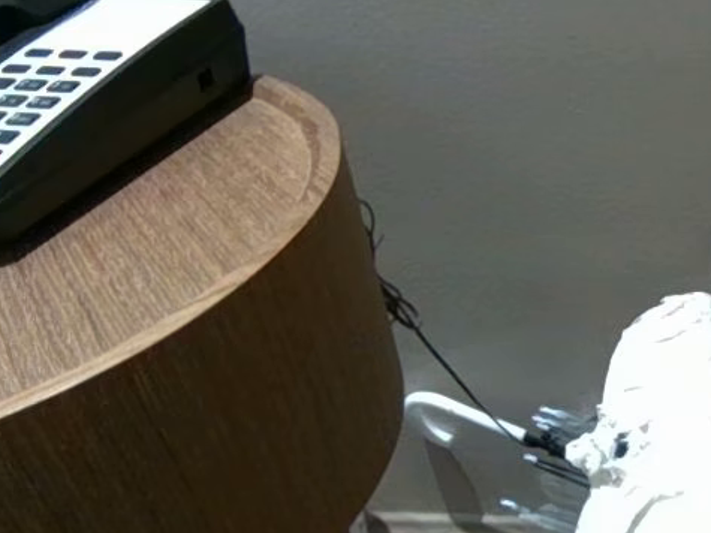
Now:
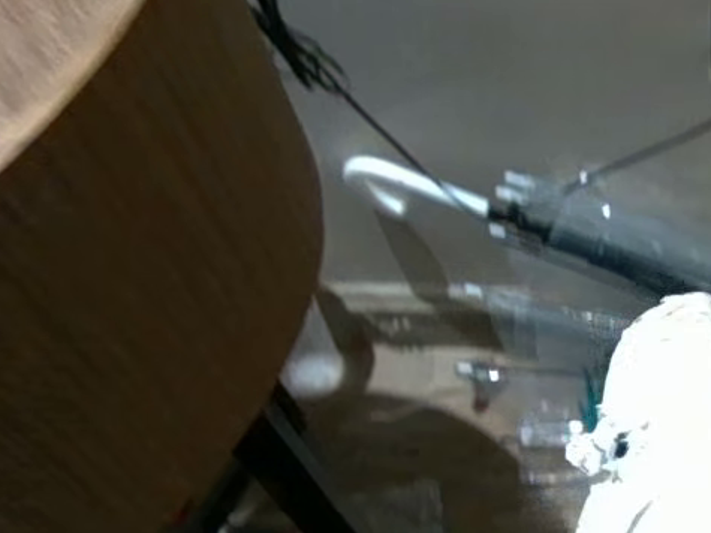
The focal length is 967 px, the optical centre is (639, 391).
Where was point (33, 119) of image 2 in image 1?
[241, 273]
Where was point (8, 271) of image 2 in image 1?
[213, 371]
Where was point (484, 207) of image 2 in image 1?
[521, 434]
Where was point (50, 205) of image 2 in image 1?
[246, 330]
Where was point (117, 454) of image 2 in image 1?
out of view
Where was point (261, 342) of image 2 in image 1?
[357, 472]
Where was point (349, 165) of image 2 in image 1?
[408, 399]
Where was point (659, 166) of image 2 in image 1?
hidden
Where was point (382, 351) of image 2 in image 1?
out of view
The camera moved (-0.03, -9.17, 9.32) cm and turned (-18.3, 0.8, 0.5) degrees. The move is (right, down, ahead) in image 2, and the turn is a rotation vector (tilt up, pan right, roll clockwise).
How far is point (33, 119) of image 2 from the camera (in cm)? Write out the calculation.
Same point in image 1: (241, 273)
Lens distortion: too large to triangulate
Depth by eye ≈ 26.2 cm
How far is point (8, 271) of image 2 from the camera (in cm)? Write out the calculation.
Same point in image 1: (213, 371)
Lens distortion: too large to triangulate
Depth by eye ≈ 26.4 cm
